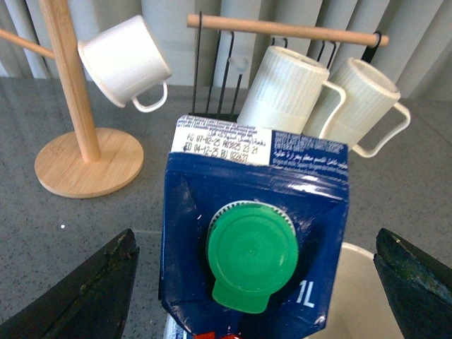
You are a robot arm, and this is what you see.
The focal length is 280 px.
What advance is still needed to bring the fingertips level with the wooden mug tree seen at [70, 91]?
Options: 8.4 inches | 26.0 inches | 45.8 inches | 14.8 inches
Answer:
8.4 inches
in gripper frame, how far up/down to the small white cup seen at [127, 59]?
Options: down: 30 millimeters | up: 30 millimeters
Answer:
up: 30 millimeters
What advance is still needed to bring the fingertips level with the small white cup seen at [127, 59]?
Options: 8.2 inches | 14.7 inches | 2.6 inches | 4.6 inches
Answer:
8.2 inches
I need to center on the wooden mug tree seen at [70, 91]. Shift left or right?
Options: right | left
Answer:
left
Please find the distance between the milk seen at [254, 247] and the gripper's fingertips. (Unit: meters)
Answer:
0.014 meters
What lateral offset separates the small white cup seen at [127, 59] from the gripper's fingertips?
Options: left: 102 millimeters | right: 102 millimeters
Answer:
left: 102 millimeters
